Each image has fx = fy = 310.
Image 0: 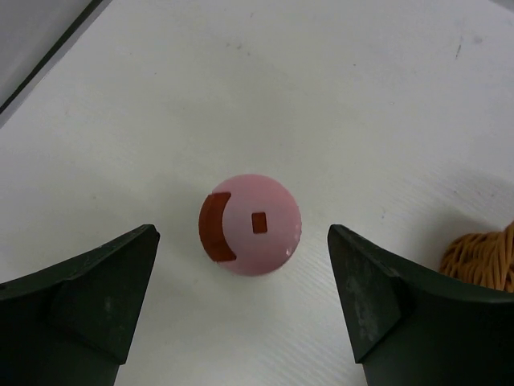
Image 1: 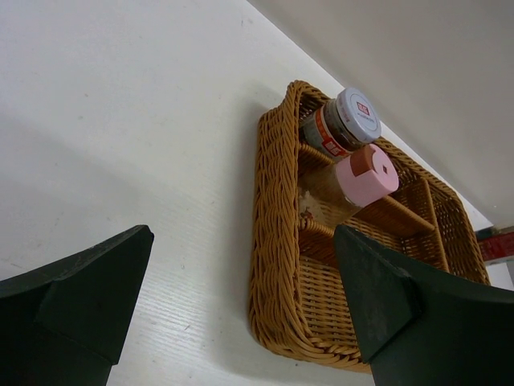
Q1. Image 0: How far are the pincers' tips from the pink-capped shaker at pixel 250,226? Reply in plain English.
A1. Roughly 1.3 cm.

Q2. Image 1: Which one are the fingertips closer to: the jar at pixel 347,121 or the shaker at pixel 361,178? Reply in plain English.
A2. Should be the shaker.

